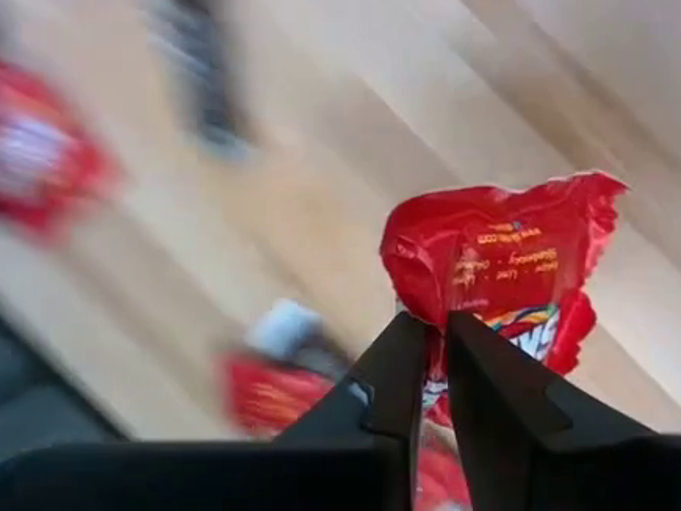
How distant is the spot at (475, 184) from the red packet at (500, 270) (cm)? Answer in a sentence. It comes to 8.1 centimeters.
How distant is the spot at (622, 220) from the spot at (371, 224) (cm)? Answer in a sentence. It comes to 9.3 centimeters.
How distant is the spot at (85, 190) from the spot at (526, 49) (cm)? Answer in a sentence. It comes to 21.9 centimeters.
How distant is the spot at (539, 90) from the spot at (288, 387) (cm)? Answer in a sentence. It comes to 16.6 centimeters.
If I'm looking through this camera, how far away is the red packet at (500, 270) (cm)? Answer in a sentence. It's about 10.7 centimeters away.
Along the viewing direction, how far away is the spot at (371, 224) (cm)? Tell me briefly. Approximately 20.7 centimeters.
